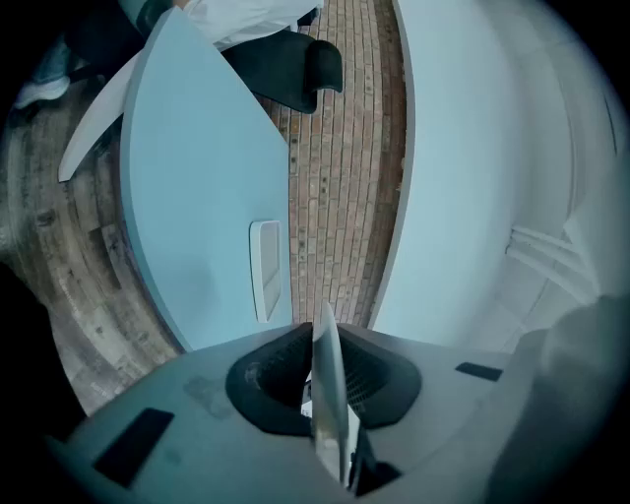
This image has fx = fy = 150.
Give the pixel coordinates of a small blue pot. not visible
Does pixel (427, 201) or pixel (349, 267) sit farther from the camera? pixel (349, 267)
